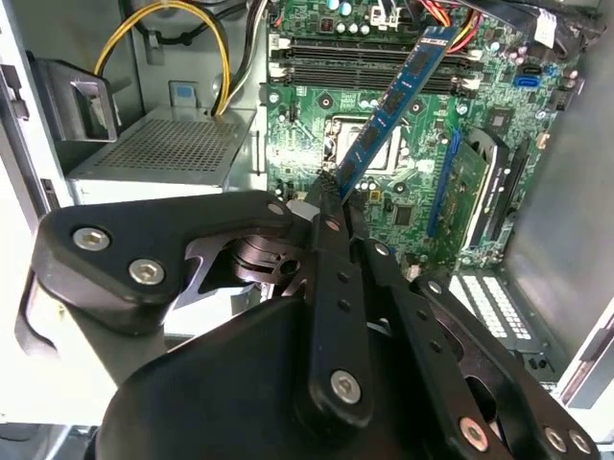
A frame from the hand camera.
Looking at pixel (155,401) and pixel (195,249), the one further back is pixel (195,249).
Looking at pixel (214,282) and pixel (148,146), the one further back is pixel (148,146).
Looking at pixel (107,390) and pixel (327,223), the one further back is pixel (327,223).
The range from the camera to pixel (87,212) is 8 cm.
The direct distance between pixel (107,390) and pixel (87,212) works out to 4 cm.
